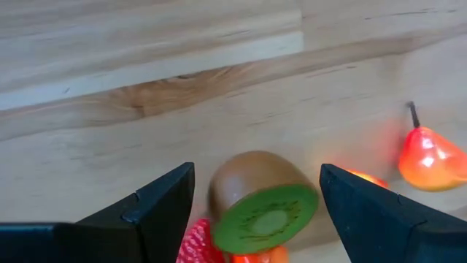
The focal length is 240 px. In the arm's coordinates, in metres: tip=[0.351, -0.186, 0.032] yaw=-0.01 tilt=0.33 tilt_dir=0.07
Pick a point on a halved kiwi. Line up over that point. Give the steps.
Halved kiwi: pixel (263, 204)
Going straight down, the gripper lands at: (256, 174)
Gap right in the image: about -0.007 m (measured in the arm's xy plane; from this camera angle, the point appears right of the landing spot)
Gap up in the image: about 0.001 m
Image right, in the arm's axes = (cos(yaw), sin(yaw)) = (cos(-0.01), sin(-0.01)) = (1.000, -0.010)
Image up, in the arm's axes = (-sin(yaw), cos(yaw)) = (0.010, 1.000)
Move = gap right * image right + gap up * image up = -0.007 * (1.000, -0.010) + 0.001 * (0.010, 1.000) = (-0.007, 0.001) m
Target = tip + move = (0.351, -0.186) + (-0.007, 0.001) = (0.344, -0.185) m
Distance to move = sqrt((-0.007)^2 + 0.001^2) = 0.007 m
Lined up before moving (within 0.02 m)? 0.007 < 0.02, so yes
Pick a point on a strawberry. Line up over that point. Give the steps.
Strawberry: pixel (197, 245)
Going straight down, the gripper lands at: (256, 174)
Gap right in the image: about -0.029 m
Gap up in the image: about -0.036 m
Image right, in the arm's axes = (cos(yaw), sin(yaw)) = (cos(-0.01), sin(-0.01)) = (1.000, -0.010)
Image up, in the arm's axes = (-sin(yaw), cos(yaw)) = (0.010, 1.000)
Move = gap right * image right + gap up * image up = -0.029 * (1.000, -0.010) + (-0.036) * (0.010, 1.000) = (-0.029, -0.036) m
Target = tip + move = (0.351, -0.186) + (-0.029, -0.036) = (0.322, -0.222) m
Distance to move = sqrt((-0.029)^2 + (-0.036)^2) = 0.046 m
Lined up before moving (within 0.02 m)? 0.046 >= 0.02, so no
